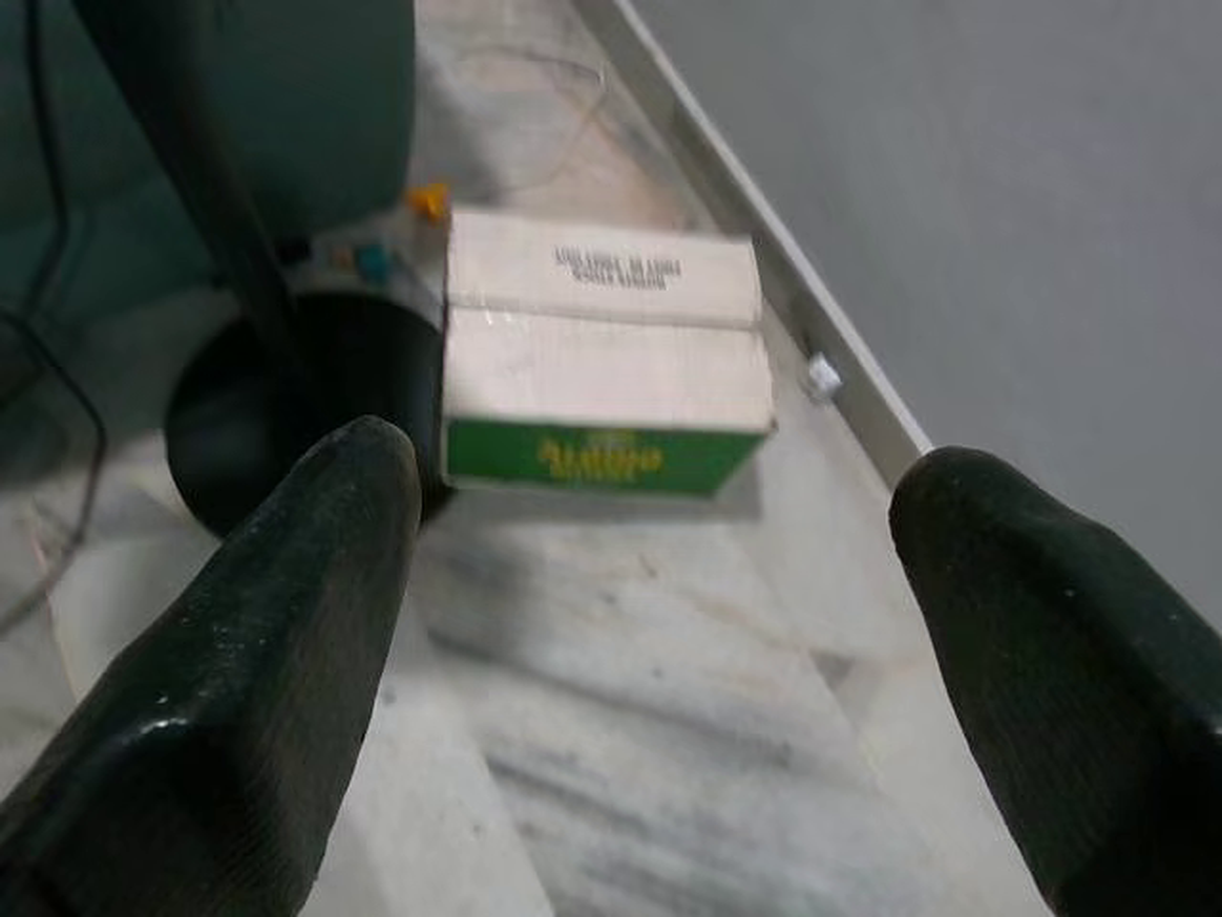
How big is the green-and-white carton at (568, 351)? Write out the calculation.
Real size ≈ 25.9 cm
Edges: (448, 346), (766, 360)
Apparent size = √((766 − 448)² + (360 − 346)²) = 318 px
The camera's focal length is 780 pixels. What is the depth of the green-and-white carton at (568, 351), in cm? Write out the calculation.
Distance = focal length × real size ÷ apparent size = 780 × 25.9 ÷ 318 = 63.5 cm
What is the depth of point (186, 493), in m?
0.717
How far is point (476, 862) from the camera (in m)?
0.642
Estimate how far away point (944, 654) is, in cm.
9.0
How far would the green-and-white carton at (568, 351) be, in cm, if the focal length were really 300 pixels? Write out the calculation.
Distance = focal length × real size ÷ apparent size = 300 × 25.9 ÷ 318 = 24.4 cm
